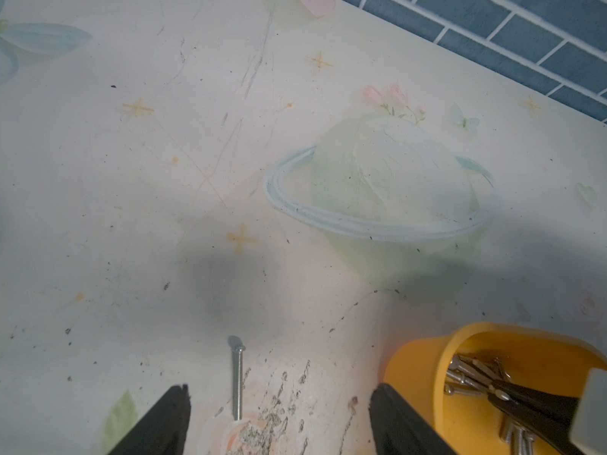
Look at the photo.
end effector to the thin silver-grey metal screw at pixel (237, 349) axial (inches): 2.6
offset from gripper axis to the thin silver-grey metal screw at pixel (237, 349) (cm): 2.9 left, 5.4 down
